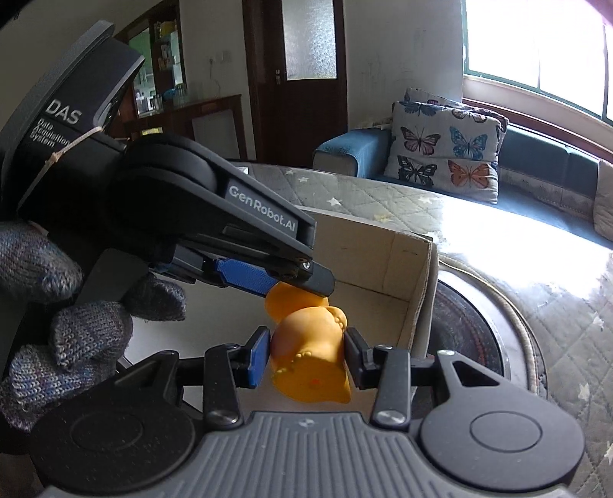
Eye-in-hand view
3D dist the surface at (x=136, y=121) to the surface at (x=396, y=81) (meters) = 2.0
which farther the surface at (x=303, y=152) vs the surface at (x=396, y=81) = surface at (x=303, y=152)
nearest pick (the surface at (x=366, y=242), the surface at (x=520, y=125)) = surface at (x=366, y=242)
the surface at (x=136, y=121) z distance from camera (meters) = 1.8
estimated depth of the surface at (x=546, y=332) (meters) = 0.2
